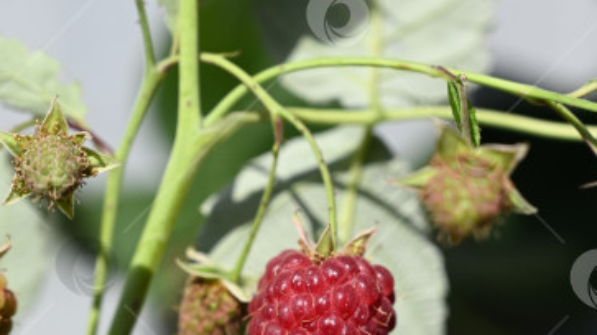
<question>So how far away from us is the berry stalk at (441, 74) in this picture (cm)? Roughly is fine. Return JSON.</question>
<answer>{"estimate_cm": 21}</answer>
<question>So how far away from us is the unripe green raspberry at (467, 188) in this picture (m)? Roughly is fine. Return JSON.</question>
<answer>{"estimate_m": 0.25}</answer>
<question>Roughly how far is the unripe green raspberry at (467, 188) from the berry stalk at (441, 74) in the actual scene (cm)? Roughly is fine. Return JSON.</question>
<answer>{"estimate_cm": 4}</answer>
